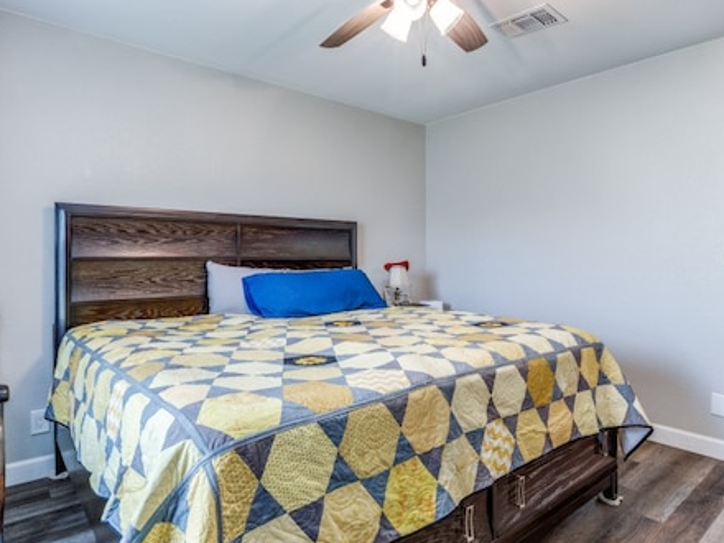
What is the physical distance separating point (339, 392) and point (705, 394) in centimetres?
249

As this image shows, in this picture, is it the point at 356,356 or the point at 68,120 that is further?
the point at 68,120

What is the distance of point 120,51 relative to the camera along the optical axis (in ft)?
9.37

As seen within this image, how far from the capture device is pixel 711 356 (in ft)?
8.85

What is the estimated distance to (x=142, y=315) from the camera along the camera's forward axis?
2910 millimetres

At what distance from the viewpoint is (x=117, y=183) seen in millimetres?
2874

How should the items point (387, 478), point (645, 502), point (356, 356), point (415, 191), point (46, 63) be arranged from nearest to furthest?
point (387, 478)
point (356, 356)
point (645, 502)
point (46, 63)
point (415, 191)

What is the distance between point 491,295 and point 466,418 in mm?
2486

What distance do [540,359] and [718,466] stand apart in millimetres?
1626

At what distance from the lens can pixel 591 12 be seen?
2346 mm

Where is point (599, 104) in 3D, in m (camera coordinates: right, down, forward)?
(1.63, -1.14, 3.16)

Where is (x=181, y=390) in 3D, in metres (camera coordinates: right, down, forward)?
(-0.48, 0.32, 1.37)

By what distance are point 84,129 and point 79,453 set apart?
1.72 m

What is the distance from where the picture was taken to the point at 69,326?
266 cm

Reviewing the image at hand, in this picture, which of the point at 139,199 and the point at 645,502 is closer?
the point at 645,502

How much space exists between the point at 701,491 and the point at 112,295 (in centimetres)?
323

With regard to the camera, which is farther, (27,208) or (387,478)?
(27,208)

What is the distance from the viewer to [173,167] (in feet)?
10.1

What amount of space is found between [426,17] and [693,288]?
2.18 m

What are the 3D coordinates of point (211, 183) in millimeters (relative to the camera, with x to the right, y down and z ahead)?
(-970, -580, 3232)

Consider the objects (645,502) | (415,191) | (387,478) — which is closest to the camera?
(387,478)

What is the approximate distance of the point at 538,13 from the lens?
237 cm

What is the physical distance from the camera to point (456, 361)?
1675mm
